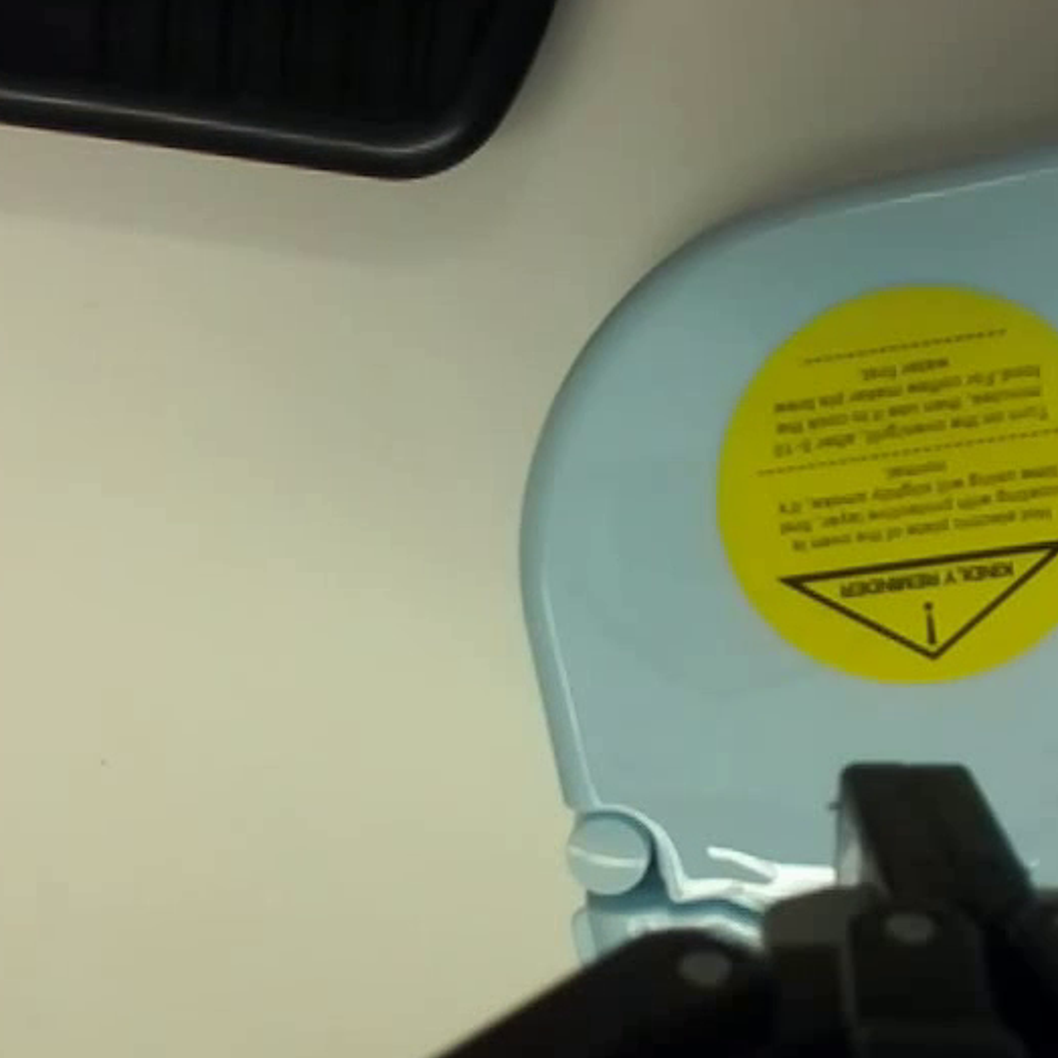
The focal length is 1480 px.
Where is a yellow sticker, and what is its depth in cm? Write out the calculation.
Pixel: (919, 462)
Edge pixels: (920, 288), (920, 680)
Size in pixels = 680 - 288 = 392 px
True size ≈ 6.3 cm
Depth = focal length × true size / size in pixels = 1480 × 6.3 / 392 = 23.8 cm
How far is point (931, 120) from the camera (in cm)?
41.9
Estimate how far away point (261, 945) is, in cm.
51.2
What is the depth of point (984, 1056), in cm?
10.2
